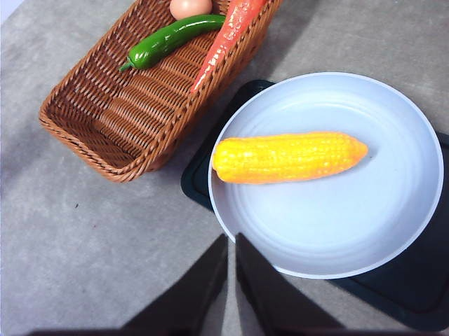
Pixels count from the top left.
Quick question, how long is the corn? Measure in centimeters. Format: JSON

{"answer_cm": 14}

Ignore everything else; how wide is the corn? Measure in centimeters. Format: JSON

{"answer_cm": 4}

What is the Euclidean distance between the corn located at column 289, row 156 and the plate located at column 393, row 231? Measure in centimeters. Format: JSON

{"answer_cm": 10}

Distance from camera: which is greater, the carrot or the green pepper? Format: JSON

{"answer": "green pepper"}

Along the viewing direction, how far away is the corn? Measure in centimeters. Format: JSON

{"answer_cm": 27}

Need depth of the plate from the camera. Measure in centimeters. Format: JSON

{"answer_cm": 25}

